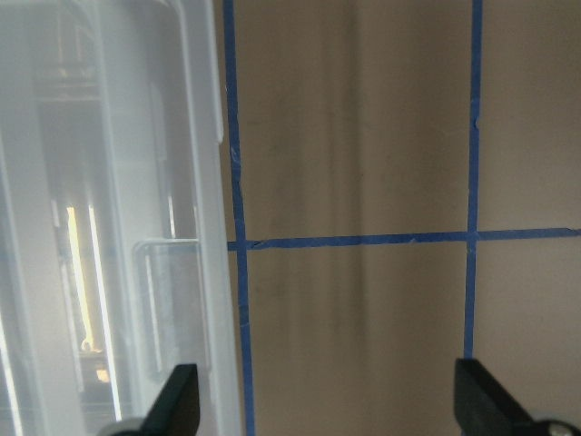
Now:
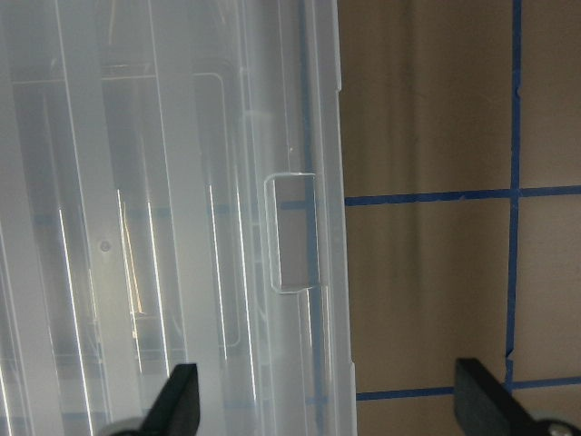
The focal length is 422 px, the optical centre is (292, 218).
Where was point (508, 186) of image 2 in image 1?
[465, 228]
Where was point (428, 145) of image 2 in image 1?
[375, 182]
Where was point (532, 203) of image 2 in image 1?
[491, 247]
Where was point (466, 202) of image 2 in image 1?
[417, 245]
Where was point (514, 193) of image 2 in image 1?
[471, 236]
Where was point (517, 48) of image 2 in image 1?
[476, 75]
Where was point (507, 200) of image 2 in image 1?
[464, 243]
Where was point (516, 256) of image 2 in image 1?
[474, 306]
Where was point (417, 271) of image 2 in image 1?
[362, 321]
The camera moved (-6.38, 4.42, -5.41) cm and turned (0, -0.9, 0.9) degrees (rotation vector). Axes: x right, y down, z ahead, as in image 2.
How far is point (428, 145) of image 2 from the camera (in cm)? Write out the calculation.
Match in image 1: (375, 182)
Lens distortion: small
Without the rotation = (375, 182) rotated by (0, 0.9, -0.9) degrees = (381, 181)
Shift in x = 381 − 428 = -47 px
Pixels from centre = 381 − 292 = 89 px
Depth = (focal length × move right − pixels from centre × move ahead) / shift = (422 × (-6.38) − 89 × (-5.41)) / (-47) = (-2692.36 − (-481.49)) / (-47) = -2210.87 / (-47) = 47.0 cm
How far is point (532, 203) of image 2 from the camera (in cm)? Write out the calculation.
Match in image 1: (491, 247)
Lens distortion: small
Without the rotation = (491, 247) rotated by (0, 0.9, -0.9) degrees = (500, 244)
Shift in y = 244 − 203 = 41 px
Pixels from centre = 244 − 218 = 26 px
Depth = (focal length × move down − pixels from centre × move ahead) / shift = (422 × 4.42 − 26 × (-5.41)) / 41 = (1865.24 − (-140.66)) / 41 = 2005.9 / 41 = 48.9 cm
